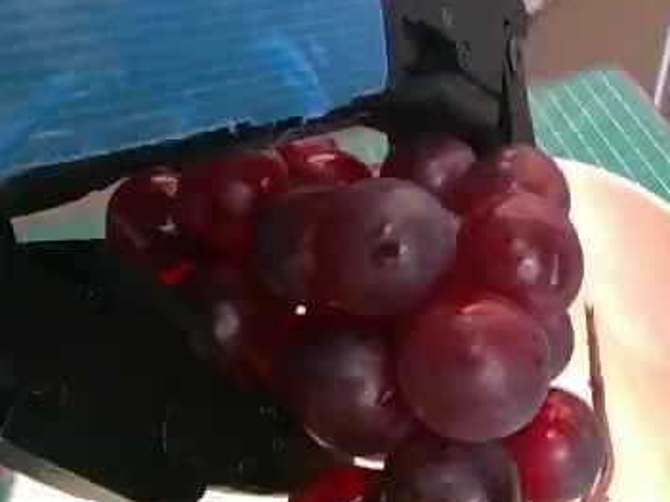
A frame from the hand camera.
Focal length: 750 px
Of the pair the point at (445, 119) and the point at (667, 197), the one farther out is the point at (667, 197).
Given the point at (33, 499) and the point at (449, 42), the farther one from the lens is the point at (33, 499).
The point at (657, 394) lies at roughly 0.248 meters from the camera.
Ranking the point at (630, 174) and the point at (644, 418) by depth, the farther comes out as the point at (630, 174).
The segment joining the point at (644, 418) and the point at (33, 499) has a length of 0.195 meters.
